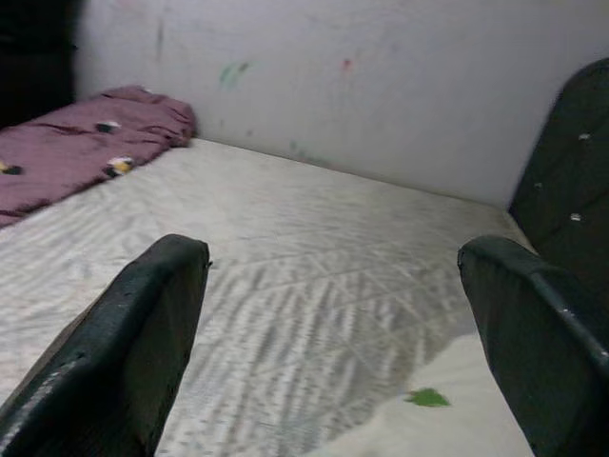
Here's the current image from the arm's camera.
Calculate the distance from the pillow seen at (457, 410) to the point at (21, 166).
around 116 cm
How far is the pillow seen at (457, 410) from where the picture was taken?
around 42 cm
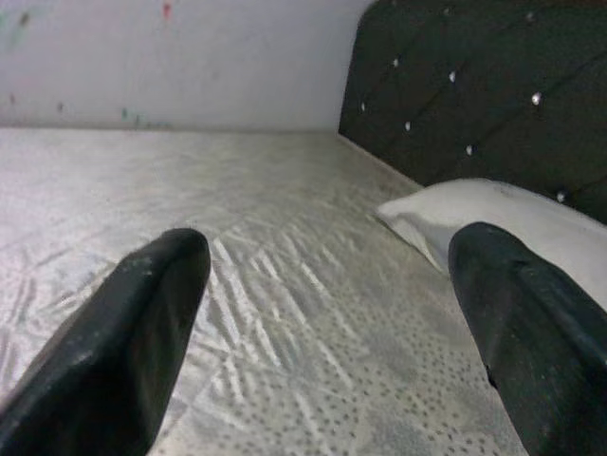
Calculate the distance from the point at (387, 210) to the pillow seen at (512, 214).
around 28 cm
How far is the pillow seen at (512, 214) from where the picture was taken?
around 75 cm
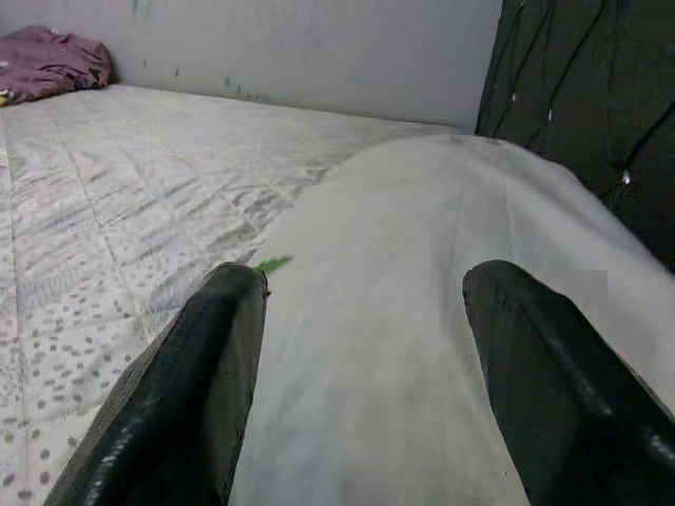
Calculate the distance from the point at (461, 191) to the point at (213, 154).
around 68 cm
How far is the point at (197, 182) from where the picture was taken?
around 75 cm
